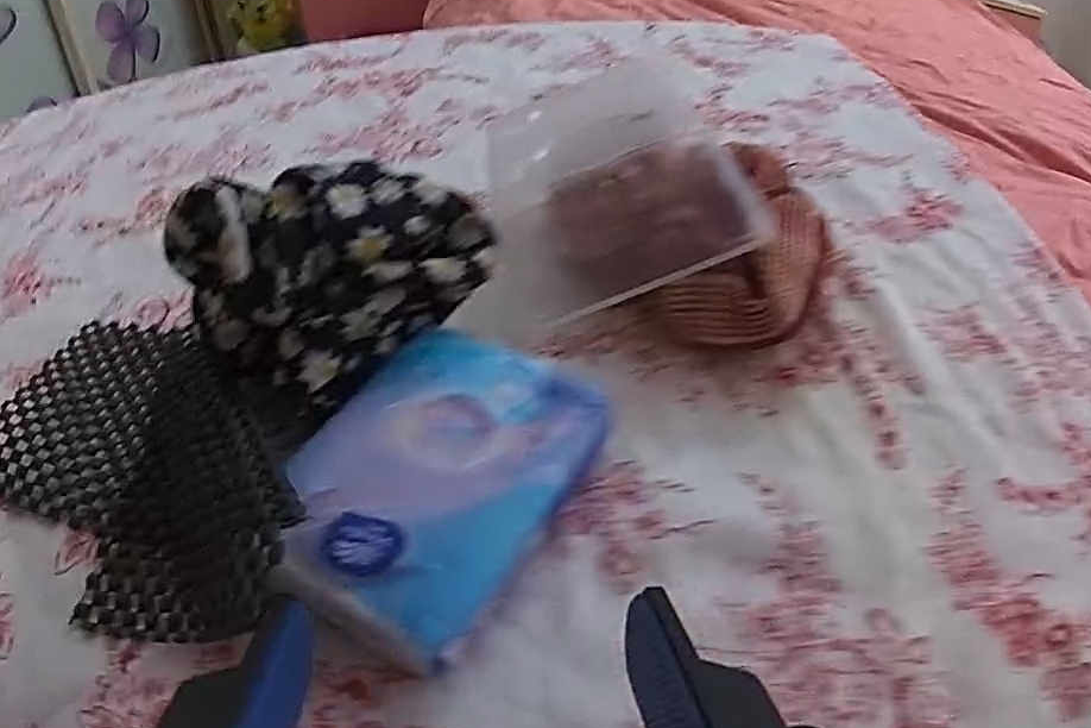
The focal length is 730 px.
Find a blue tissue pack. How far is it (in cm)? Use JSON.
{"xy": [453, 478], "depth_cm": 14.8}
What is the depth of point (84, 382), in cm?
20.7
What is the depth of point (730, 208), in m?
0.174
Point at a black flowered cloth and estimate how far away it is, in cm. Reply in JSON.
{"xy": [333, 265], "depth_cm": 16.1}
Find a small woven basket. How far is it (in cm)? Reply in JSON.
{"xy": [761, 278], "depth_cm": 17.2}
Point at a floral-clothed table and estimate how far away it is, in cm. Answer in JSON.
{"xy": [890, 516], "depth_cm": 15.2}
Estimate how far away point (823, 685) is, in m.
0.128
